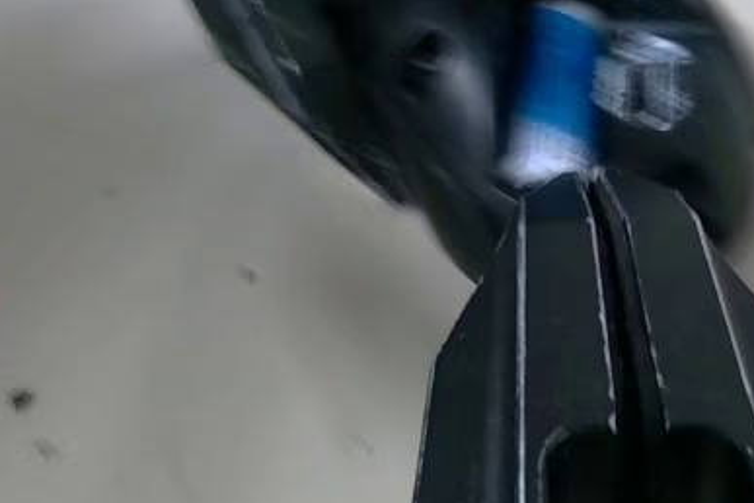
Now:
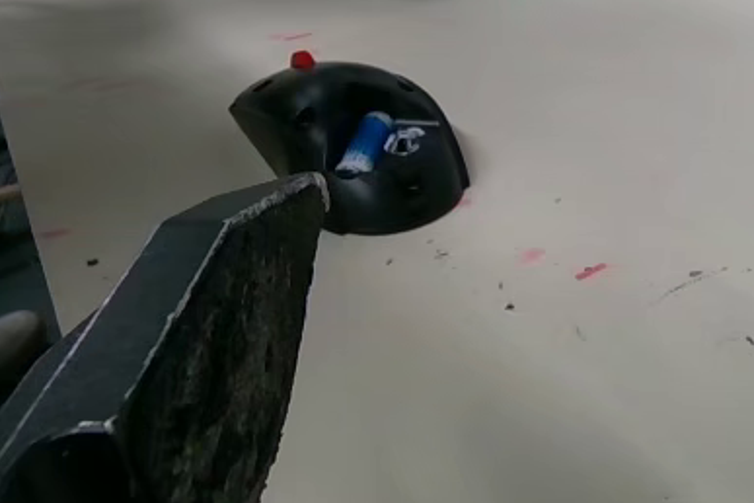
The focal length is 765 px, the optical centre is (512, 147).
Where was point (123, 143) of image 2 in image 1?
[89, 60]
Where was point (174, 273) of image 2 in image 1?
on the gripper
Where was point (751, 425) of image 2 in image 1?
out of view
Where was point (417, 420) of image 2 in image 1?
out of view
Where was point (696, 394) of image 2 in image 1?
out of view
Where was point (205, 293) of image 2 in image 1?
on the gripper
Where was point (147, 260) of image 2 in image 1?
on the gripper
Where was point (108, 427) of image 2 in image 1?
on the gripper
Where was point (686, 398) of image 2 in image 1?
out of view
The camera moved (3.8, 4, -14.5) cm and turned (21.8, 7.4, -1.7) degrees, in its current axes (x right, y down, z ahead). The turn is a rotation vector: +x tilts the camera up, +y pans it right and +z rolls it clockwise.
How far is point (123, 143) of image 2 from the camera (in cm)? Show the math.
Same point in image 1: (89, 60)
Lens distortion: small
Corrected for the turn = (89, 60) rotated by (-21.8, -7.4, 1.7) degrees = (-67, 346)
Shift in y = 346 - 143 = 203 px
Pixels from centre = 346 - 147 = 199 px
Depth = (focal length * move down - pixels from centre * move ahead) / shift = (765 * 4 - 199 * (-14.5)) / 203 = (3060 - (-2885.5)) / 203 = 5945.5 / 203 = 29.3 cm
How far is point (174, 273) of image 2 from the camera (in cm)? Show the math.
Same point in image 1: it moves with the camera, so can't triangulate
Estimated depth ≈ 6.7 cm
